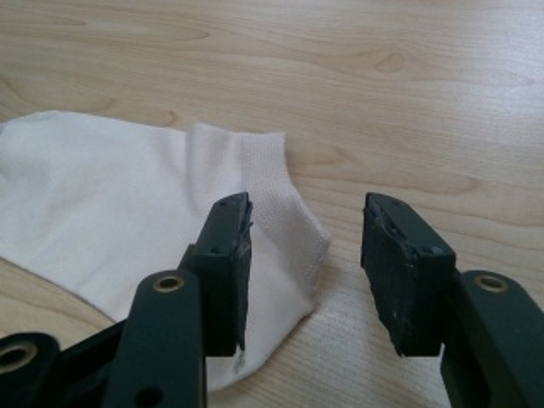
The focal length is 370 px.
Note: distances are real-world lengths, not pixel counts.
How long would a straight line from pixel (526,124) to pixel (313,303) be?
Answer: 4.2 inches
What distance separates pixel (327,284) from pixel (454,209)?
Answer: 2.1 inches
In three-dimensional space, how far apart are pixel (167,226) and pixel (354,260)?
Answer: 2.9 inches
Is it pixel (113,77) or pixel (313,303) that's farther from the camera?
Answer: pixel (113,77)
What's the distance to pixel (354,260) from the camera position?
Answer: 4.9 inches
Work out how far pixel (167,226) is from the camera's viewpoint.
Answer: 5.8 inches
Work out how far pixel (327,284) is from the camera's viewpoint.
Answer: 4.8 inches
